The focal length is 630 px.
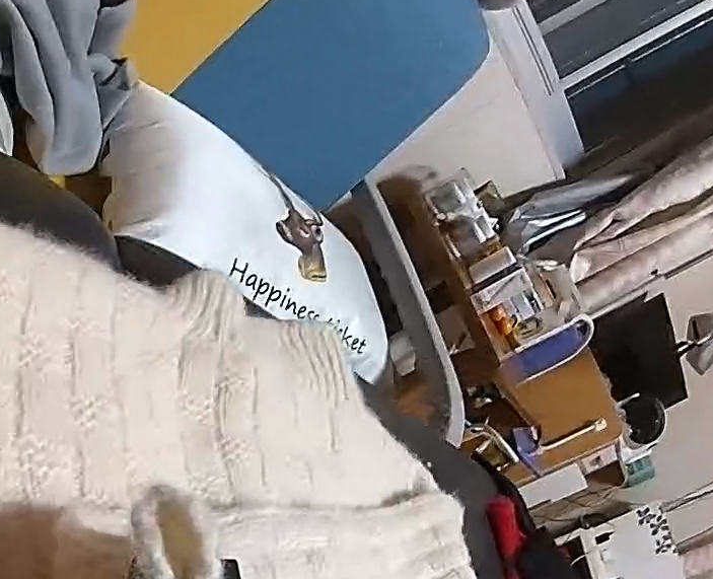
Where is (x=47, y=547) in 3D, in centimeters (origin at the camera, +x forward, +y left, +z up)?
(13.9, 8.0, -6.7)

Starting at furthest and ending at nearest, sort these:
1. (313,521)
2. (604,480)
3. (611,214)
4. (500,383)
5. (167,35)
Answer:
1. (604,480)
2. (611,214)
3. (500,383)
4. (167,35)
5. (313,521)

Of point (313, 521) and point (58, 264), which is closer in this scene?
point (58, 264)

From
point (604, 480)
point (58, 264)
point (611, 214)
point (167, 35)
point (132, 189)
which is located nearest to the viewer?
point (58, 264)

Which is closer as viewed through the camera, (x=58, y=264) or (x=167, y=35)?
(x=58, y=264)

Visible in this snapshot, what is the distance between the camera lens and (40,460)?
0.15 meters

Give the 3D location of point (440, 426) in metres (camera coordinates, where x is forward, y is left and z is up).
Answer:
(0.815, -0.116, -0.176)

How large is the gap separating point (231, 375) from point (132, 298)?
0.06 metres

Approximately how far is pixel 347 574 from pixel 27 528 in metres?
0.17

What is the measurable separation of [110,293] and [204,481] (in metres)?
0.08

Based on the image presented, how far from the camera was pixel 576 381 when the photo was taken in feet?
7.46

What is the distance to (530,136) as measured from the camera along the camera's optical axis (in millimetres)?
1546

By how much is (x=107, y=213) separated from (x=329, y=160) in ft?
1.55

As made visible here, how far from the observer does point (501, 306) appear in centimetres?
147.3

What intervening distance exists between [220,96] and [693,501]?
3.02 meters

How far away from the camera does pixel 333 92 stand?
89.6cm

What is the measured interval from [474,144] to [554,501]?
1801 mm

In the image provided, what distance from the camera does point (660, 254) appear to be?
5.546 ft

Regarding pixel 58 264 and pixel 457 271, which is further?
pixel 457 271

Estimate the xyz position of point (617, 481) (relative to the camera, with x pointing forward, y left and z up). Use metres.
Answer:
(2.732, -1.299, -0.826)

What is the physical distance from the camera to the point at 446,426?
81.0 cm

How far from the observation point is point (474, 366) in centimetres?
127.7

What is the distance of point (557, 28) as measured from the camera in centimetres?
138.4
